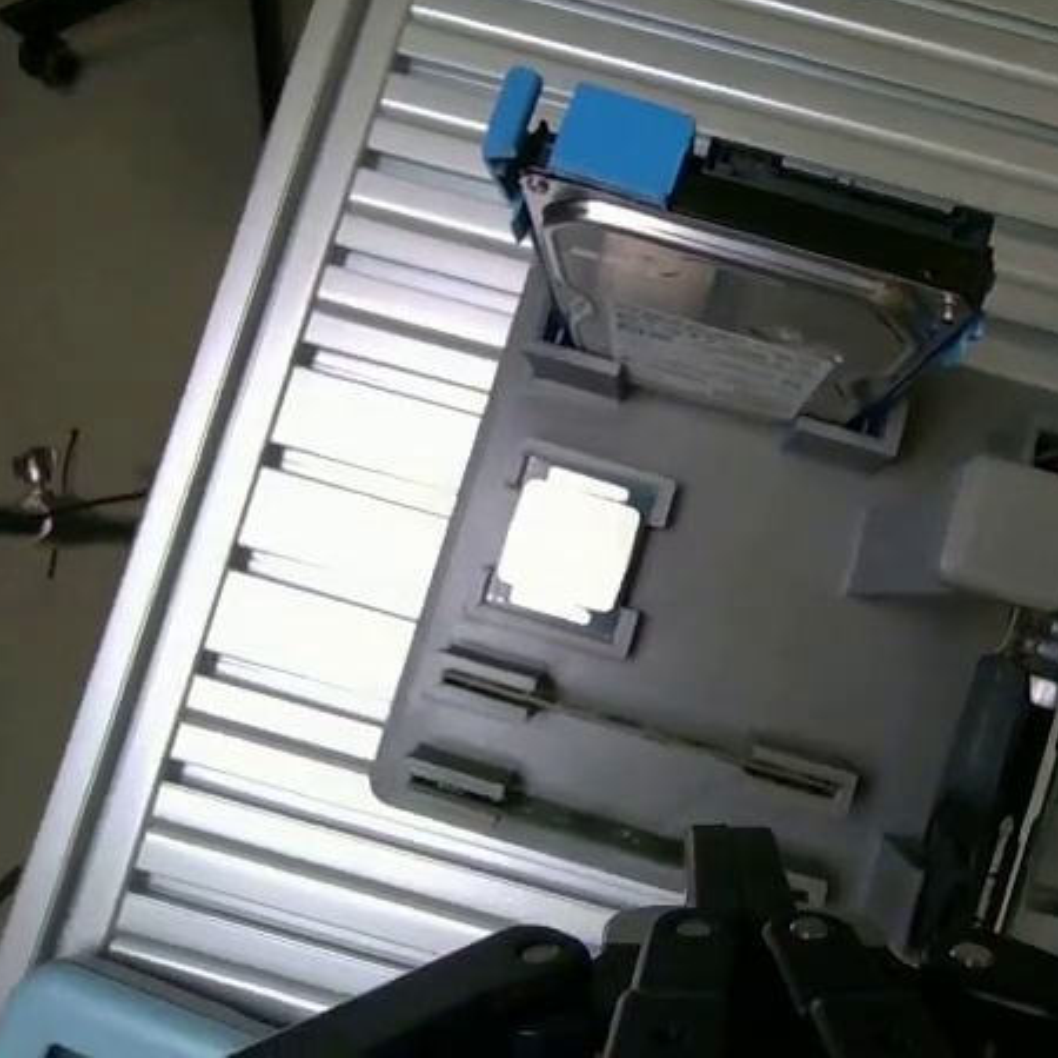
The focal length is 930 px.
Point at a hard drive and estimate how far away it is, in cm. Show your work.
Location: (760, 288)
Edge pixels: (510, 199), (959, 348)
Apparent span = √((959 - 510)² + (348 - 199)²) = 473 px
Real span ≈ 10.8 cm
Depth = focal length · real span / apparent span = 930 · 10.8 / 473 = 21.2 cm
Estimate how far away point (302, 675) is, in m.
0.337
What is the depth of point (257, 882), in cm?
32.9
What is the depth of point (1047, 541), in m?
0.194
